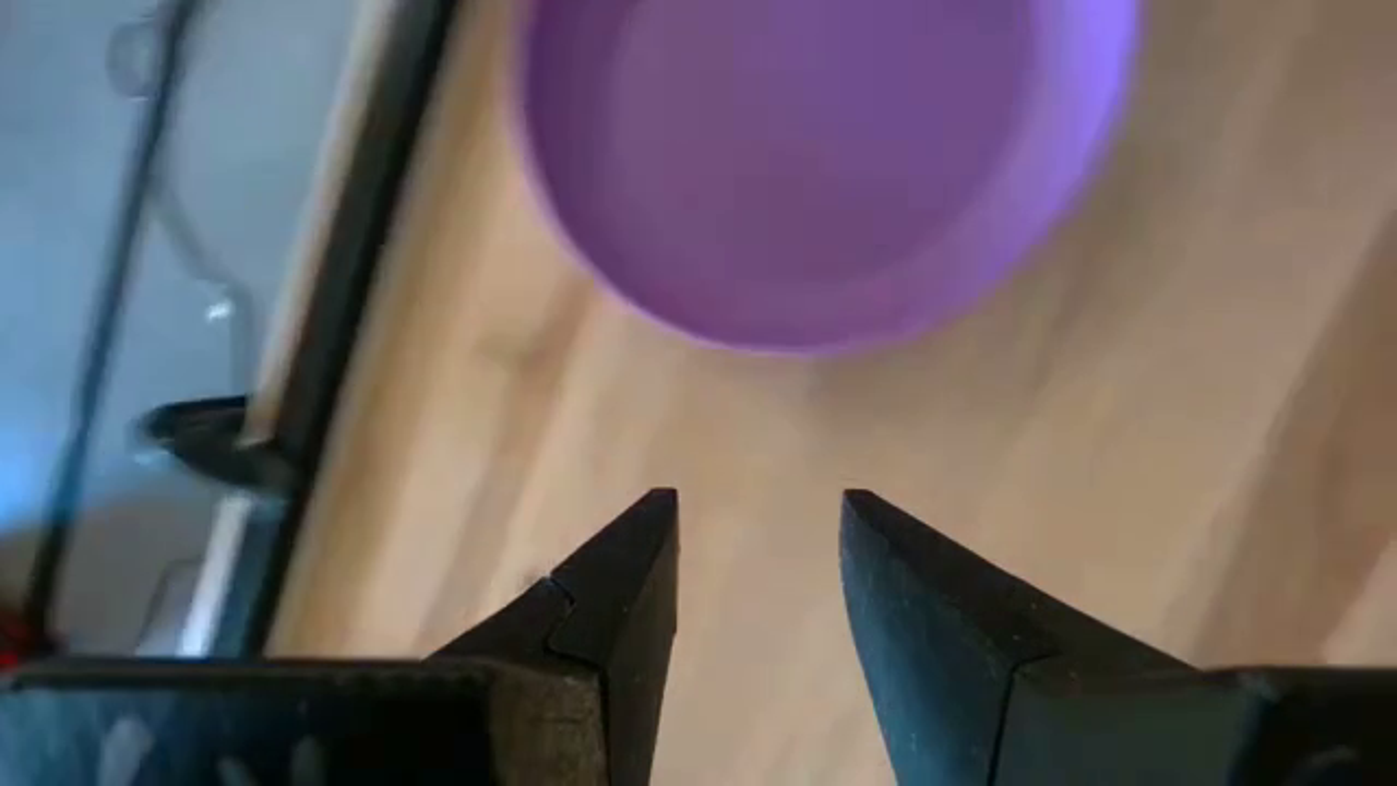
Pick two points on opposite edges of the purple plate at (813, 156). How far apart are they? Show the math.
True size: about 17.8 cm
Edge pixels: (538, 176), (1085, 176)
Apparent size = 1085 - 538 = 547 px
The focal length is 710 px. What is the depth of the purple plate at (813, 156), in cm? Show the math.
Distance from the camera = focal length * true size / apparent size = 710 * 17.8 / 547 = 23.1 cm
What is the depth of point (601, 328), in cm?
27.7
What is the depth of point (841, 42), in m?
0.24
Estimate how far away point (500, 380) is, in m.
0.29
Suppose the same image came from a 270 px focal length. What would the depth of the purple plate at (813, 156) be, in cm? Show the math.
Distance from the camera = focal length * true size / apparent size = 270 * 17.8 / 547 = 8.8 cm
